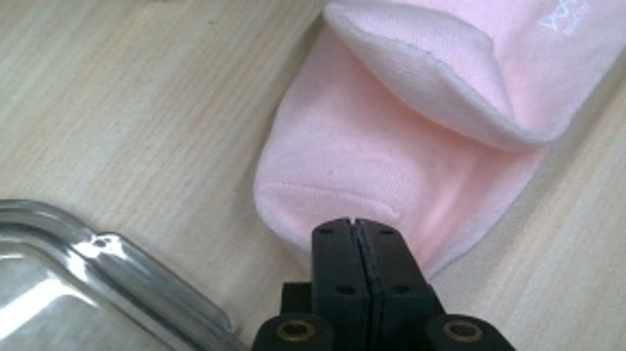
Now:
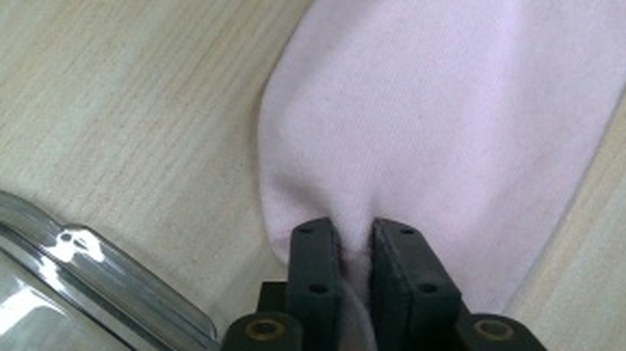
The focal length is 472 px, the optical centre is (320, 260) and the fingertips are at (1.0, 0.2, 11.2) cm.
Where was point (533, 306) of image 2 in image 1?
[508, 302]
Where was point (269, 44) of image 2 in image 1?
[274, 79]
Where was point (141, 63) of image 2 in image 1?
[165, 96]
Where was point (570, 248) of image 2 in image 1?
[539, 250]
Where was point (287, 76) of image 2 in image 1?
[292, 106]
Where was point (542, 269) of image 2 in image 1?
[513, 269]
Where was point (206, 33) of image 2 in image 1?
[221, 70]
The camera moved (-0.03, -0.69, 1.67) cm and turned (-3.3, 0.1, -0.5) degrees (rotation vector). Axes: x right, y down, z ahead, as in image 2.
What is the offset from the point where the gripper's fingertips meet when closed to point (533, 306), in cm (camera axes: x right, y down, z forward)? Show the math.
Match in image 1: (508, 302)
Lens distortion: small
Without the rotation = (508, 302) rotated by (3.3, -0.1, 0.5) degrees = (506, 276)
Disparity in y = 276 - 306 = -30 px
Pixels from centre = 276 - 260 = 16 px
Depth = (focal length * move down - pixels from centre * move ahead) / disparity = (472 * (-0.69) - 16 * 1.67) / (-30) = (-325.68 - 26.72) / (-30) = -352.4 / (-30) = 11.7 cm
Right of the camera = (x - centre x) * depth / focal length = (533 - 320) * 11.7 / 472 = 5.3 cm
Down from the camera = (y - centre y) * depth / focal length = (306 - 260) * 11.7 / 472 = 1.1 cm
Offset = (right, down, depth) - fingertips = (5.3, 1.1, 11.7) - (1.0, 0.2, 11.2) = (4.3, 0.9, 0.5) cm
Is that point where the fingertips would close? maybe
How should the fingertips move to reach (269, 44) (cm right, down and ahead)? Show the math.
Match in image 1: (274, 79)
Lens distortion: small
Without the rotation = (274, 79) rotated by (3.3, -0.1, 0.5) degrees = (274, 47)
Disparity in x = 274 - 269 = 5 px, too small to triangulate
Estimated depth ≈ 11.7 cm
Right of the camera = (x - centre x) * depth / focal length = (269 - 320) * 11.7 / 472 = -1.3 cm
Down from the camera = (y - centre y) * depth / focal length = (44 - 260) * 11.7 / 472 = -5.4 cm
Offset = (right, down, depth) - fingertips = (-1.3, -5.4, 11.7) - (1.0, 0.2, 11.2) = (-2.3, -5.6, 0.5) cm
Is that point where the fingertips would close? no
